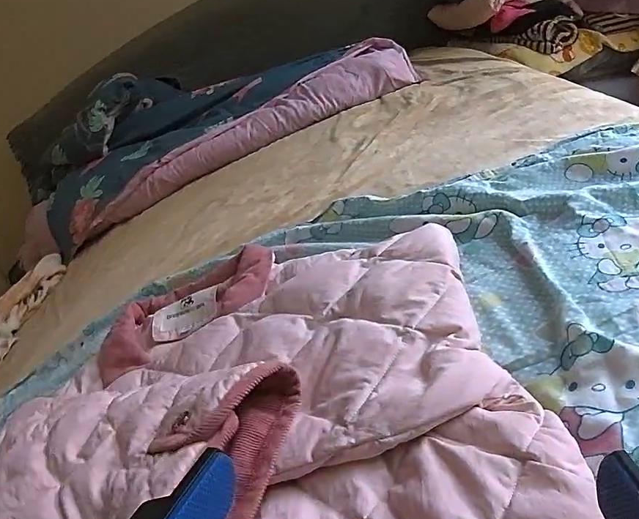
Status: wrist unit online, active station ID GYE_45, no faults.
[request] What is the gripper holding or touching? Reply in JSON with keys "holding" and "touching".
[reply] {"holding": null, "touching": "unclear, possibly the pink quilted jacket"}
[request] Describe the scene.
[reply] A pink quilted jacket with a darker pink collar lies in front, partly over a light blue sheet printed with cartoon cats. Behind it are a cream bed cover and a bunched floral quilt with a lilac side. More fabrics are piled in the top right corner, and blue-and-black gripper tips show at the bottom edge.
[request] What's the straight distance from the white label located at (182, 315) over to pixel (489, 245)?
[reply] 0.333 m
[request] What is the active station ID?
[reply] GYE_45
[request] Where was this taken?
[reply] It was taken indoors, looking across a bed.
[request] Depth reading at the pink quilted jacket located at (390, 508)?
[reply] 0.190 m
[request] Tell me if the white label located at (182, 315) is nearer to the camera than 0.3 m. Answer yes or no.
[reply] no
